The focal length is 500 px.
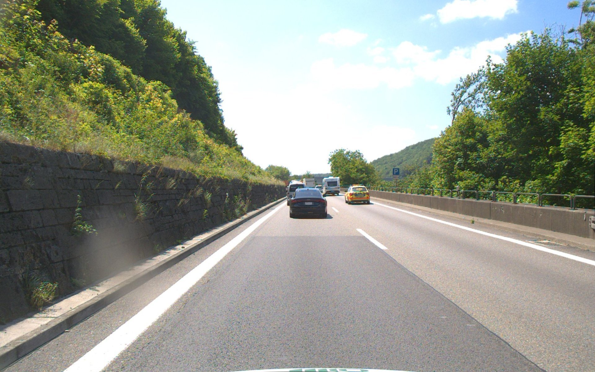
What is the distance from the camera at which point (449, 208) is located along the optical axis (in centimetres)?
2647

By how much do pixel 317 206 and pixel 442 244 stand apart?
10.6 m

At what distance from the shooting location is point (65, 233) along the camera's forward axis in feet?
22.4

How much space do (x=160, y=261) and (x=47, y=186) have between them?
3.08m

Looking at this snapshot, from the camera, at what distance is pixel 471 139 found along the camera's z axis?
3576cm

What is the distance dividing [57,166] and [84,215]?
0.84m

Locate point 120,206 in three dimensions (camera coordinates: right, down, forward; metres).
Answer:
(-3.39, 0.42, 9.31)

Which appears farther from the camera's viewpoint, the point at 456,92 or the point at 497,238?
the point at 456,92

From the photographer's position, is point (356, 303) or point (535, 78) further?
point (535, 78)

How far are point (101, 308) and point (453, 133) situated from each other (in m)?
35.4

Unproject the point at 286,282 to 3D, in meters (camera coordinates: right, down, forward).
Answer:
(-0.25, 1.53, 8.07)

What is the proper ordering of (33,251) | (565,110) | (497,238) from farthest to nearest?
(565,110) → (497,238) → (33,251)

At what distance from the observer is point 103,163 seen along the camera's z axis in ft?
29.6

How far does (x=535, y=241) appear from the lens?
1386 centimetres

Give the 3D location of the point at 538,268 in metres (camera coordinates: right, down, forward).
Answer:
(4.58, 1.58, 9.71)

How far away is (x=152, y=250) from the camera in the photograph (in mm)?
10148

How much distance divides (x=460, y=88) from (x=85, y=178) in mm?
48534

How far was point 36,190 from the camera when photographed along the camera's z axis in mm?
6518

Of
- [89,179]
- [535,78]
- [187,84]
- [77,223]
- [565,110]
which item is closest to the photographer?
[77,223]

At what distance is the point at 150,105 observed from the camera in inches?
1023

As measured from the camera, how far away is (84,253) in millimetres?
7146

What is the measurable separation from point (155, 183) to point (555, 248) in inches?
392
